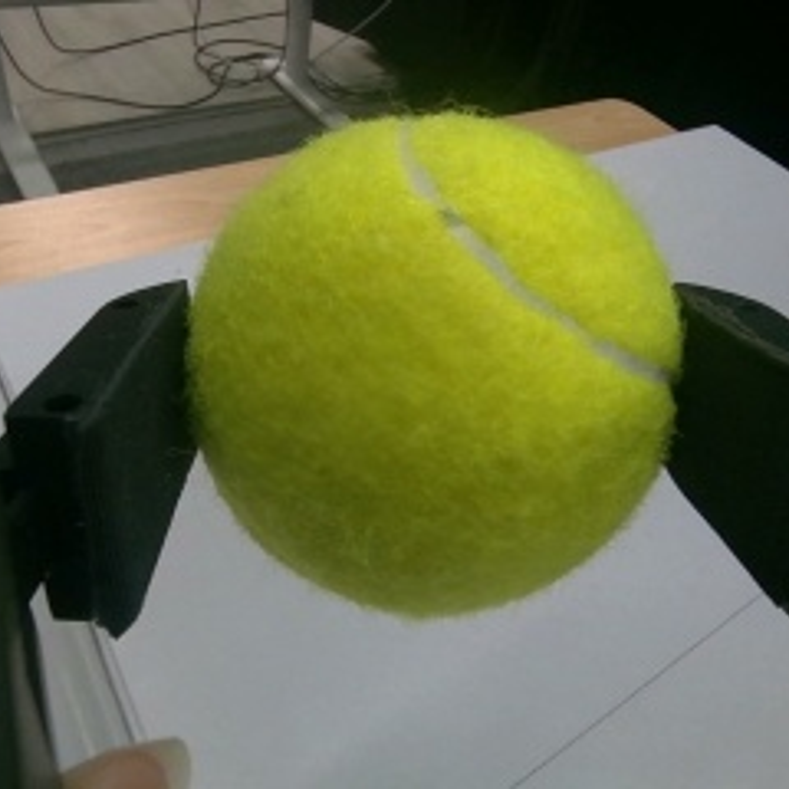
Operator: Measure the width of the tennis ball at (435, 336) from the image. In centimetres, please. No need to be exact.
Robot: 7
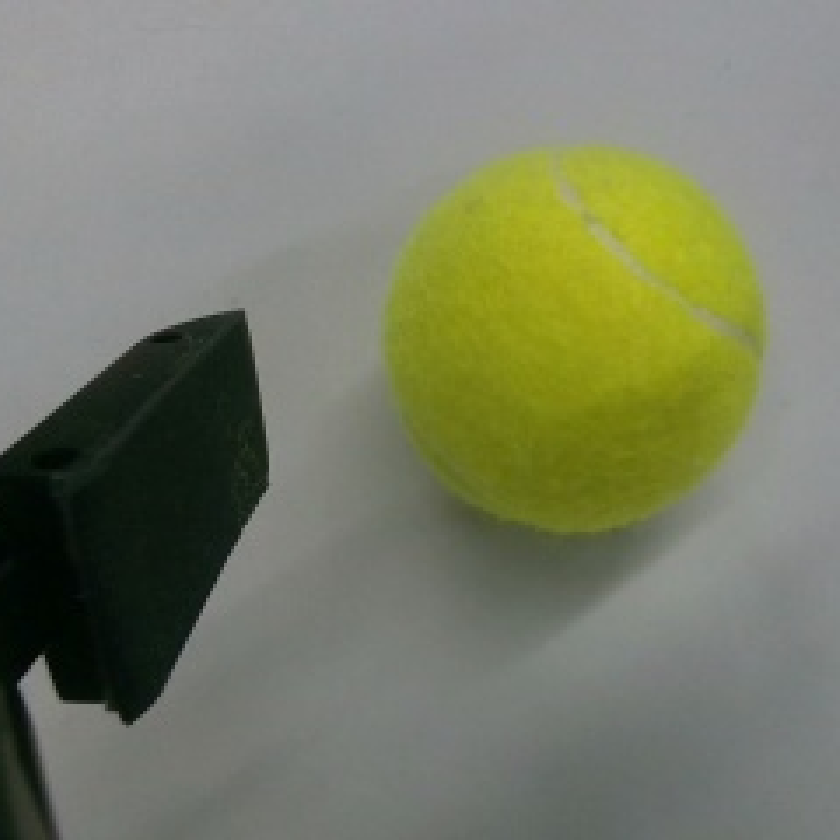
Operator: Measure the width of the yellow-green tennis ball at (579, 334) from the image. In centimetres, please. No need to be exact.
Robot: 6
